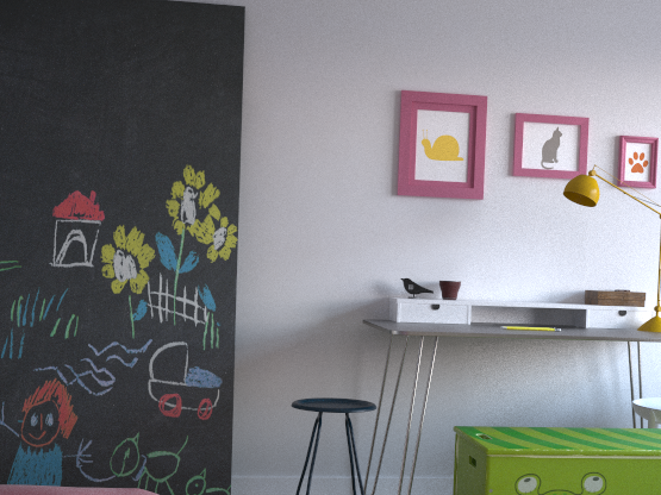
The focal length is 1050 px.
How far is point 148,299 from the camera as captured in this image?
422 centimetres

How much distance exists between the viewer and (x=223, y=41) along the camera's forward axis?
4.37 metres

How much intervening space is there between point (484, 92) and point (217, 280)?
1.39 meters

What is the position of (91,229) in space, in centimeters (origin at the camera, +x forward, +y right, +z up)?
(423, -93, 7)

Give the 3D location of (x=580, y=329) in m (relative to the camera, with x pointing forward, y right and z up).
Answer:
(4.25, 1.02, -0.33)

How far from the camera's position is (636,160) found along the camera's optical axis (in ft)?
15.1

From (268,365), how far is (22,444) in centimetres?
101

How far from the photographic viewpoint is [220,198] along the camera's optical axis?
4298mm

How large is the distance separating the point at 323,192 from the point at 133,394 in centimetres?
113

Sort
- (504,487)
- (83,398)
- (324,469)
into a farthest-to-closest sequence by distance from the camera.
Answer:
(324,469) > (83,398) > (504,487)

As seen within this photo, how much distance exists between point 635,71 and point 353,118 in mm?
1268

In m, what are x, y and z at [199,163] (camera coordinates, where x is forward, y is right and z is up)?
(4.31, -0.52, 0.33)

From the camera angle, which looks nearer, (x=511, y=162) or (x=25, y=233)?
(x=25, y=233)

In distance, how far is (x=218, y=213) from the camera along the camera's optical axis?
4291mm

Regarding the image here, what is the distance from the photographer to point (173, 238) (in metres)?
4.26

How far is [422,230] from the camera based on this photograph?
449 centimetres

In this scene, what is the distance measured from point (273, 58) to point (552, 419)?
1.95 metres

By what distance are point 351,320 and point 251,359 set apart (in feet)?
1.48

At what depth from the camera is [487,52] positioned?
4.54 metres

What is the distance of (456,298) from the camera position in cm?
442

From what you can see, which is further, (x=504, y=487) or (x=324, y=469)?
(x=324, y=469)

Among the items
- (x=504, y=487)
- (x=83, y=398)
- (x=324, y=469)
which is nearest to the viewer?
(x=504, y=487)

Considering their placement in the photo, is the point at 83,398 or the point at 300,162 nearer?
the point at 83,398
